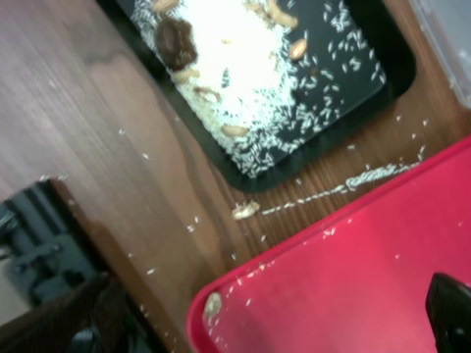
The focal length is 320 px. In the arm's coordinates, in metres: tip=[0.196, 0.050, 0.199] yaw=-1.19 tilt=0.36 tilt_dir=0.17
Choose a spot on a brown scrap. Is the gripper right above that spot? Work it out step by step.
Brown scrap: at (245, 208)
Where the gripper would land: (257, 190)
Gap right in the picture ≈ -0.010 m
Gap up in the picture ≈ -0.020 m
Picture right, in the arm's axes = (cos(yaw), sin(yaw)) = (cos(-1.19), sin(-1.19)) = (0.372, -0.928)
Picture up, in the arm's axes = (-sin(yaw), cos(yaw)) = (0.928, 0.372)
Move = gap right × picture right + gap up × picture up = -0.010 × (0.372, -0.928) + (-0.020) × (0.928, 0.372) = (-0.022, 0.002) m
Target = tip + move = (0.196, 0.050) + (-0.022, 0.002) = (0.174, 0.052) m
Length of the move = √((-0.022)² + 0.002²) = 0.022 m
Lined up (within 0.02 m)? 0.022 ≥ 0.02, so no
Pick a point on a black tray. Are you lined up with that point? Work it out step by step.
Black tray: at (373, 88)
Where the gripper would land: (257, 190)
Gap right in the picture ≈ 0.109 m
Gap up in the picture ≈ 0.095 m
Picture right, in the arm's axes = (cos(yaw), sin(yaw)) = (cos(-1.19), sin(-1.19)) = (0.372, -0.928)
Picture up, in the arm's axes = (-sin(yaw), cos(yaw)) = (0.928, 0.372)
Move = gap right × picture right + gap up × picture up = 0.109 × (0.372, -0.928) + 0.095 × (0.928, 0.372) = (0.129, -0.066) m
Target = tip + move = (0.196, 0.050) + (0.129, -0.066) = (0.325, -0.016) m
Length of the move = √(0.129² + (-0.066)²) = 0.145 m
Lined up (within 0.02 m)? 0.145 ≥ 0.02, so no
